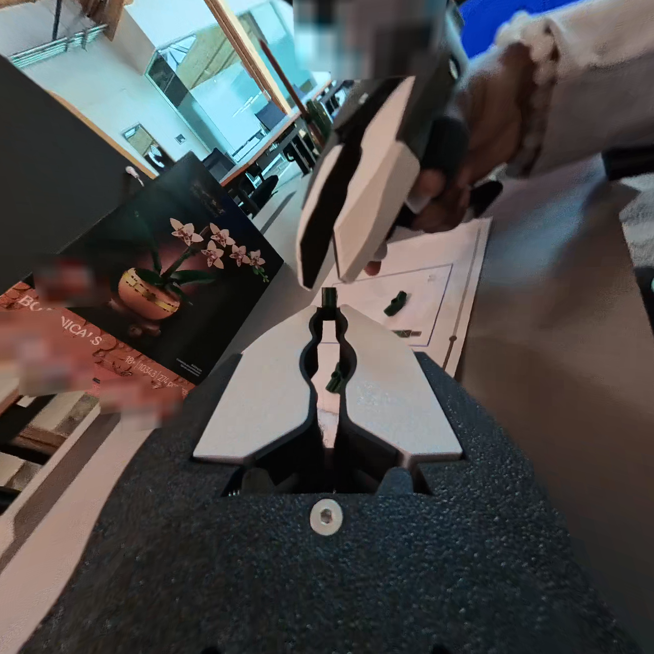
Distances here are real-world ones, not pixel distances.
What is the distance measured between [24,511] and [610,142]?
78.3 centimetres

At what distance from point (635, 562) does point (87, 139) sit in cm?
63.2

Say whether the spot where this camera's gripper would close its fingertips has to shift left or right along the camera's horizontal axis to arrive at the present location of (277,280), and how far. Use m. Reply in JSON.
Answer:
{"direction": "left", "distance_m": 0.077}

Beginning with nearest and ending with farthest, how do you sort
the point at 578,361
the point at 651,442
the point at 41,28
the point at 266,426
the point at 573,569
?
the point at 573,569 → the point at 266,426 → the point at 651,442 → the point at 578,361 → the point at 41,28

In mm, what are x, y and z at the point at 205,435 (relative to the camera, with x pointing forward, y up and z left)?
(68, -27, 30)

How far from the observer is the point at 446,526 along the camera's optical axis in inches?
1.90

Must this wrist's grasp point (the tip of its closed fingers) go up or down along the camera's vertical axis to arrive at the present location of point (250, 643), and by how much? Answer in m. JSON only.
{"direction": "down", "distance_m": 0.052}

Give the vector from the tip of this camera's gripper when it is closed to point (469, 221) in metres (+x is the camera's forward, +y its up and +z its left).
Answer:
(0.102, 0.085, -0.127)

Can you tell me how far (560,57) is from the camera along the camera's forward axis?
0.485ft

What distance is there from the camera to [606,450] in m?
0.109

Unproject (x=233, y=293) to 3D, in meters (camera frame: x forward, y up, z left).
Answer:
(0.384, 0.046, 0.131)

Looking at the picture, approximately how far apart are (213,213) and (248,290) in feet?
0.362

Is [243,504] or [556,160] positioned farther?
[556,160]

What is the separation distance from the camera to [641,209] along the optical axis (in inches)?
36.32

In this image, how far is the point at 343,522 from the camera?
5.0 centimetres

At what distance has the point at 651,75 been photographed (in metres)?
0.145

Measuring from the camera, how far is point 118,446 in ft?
1.212

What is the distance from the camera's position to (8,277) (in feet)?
1.020

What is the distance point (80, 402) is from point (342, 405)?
15.469 feet

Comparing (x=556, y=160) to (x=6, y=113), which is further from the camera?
(x=6, y=113)

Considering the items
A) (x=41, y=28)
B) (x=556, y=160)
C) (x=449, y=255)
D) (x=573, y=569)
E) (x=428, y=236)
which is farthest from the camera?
(x=41, y=28)

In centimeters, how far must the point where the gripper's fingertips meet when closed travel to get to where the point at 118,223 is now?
28.1

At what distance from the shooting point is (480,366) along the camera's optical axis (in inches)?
6.29

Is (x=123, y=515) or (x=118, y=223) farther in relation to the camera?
(x=118, y=223)

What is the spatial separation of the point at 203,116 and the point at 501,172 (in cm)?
608.4

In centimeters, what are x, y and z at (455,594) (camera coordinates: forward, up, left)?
(4.1, -4.0, -1.9)

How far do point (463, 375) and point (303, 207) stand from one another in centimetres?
13.6
